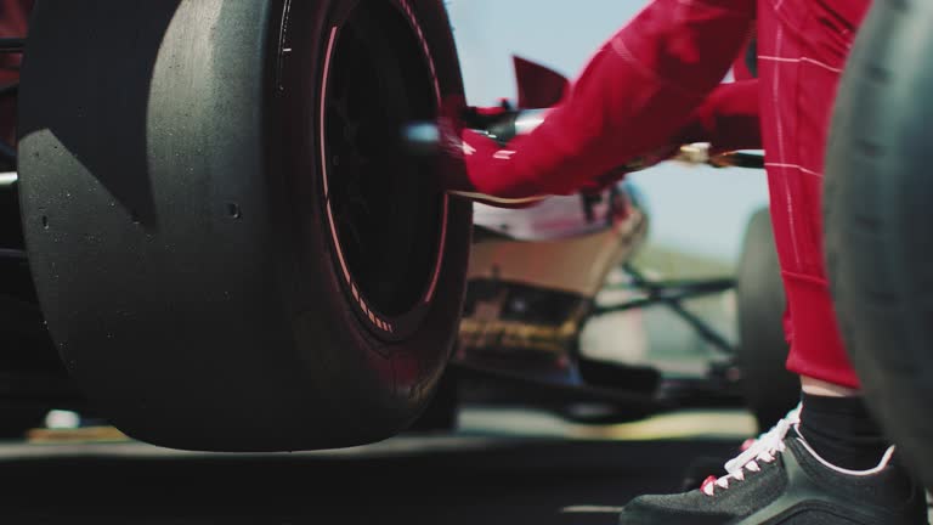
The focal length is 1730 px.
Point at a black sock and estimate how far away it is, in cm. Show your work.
Position in the image: (842, 432)
Edges: (802, 399), (880, 458)
Size in pixels = √((880 - 802)² + (458 - 399)²) = 98 px
Actual size ≈ 9.3 cm
Distance from the camera = focal length · actual size / size in pixels = 1730 · 9.3 / 98 = 164.2 cm
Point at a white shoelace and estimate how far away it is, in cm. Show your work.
Position in the image: (755, 453)
Edges: (705, 494), (799, 416)
Size in pixels = √((799 - 705)² + (494 - 416)²) = 122 px
Actual size ≈ 12.5 cm
Distance from the camera = focal length · actual size / size in pixels = 1730 · 12.5 / 122 = 177.3 cm
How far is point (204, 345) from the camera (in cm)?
166.8
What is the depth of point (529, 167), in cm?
186.3
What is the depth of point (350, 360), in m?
1.76
